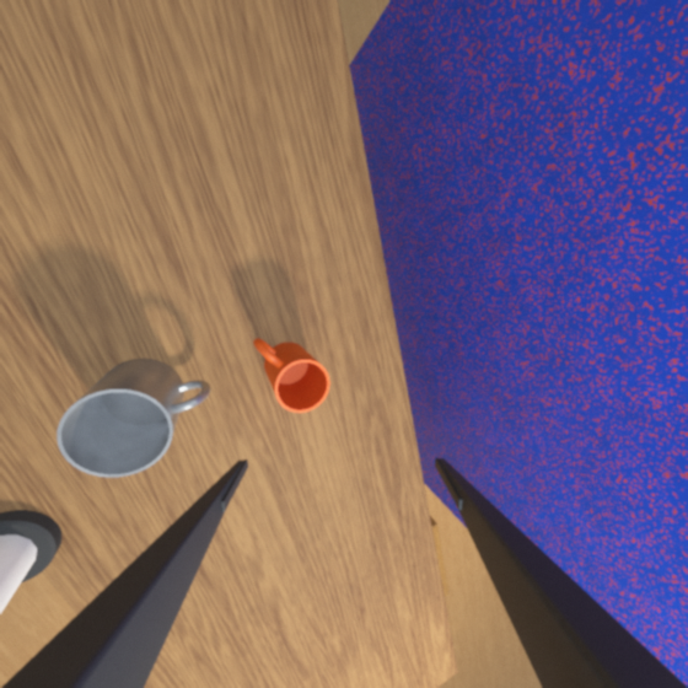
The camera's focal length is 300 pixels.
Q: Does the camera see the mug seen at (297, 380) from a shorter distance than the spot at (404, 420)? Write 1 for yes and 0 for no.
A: 1
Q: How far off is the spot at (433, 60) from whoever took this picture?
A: 25 inches
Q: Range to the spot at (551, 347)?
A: 24 inches
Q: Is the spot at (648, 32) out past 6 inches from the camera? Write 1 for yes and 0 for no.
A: 1
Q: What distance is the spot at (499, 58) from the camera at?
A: 20 inches
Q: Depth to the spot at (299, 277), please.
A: 17 inches
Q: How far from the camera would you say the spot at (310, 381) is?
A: 17 inches
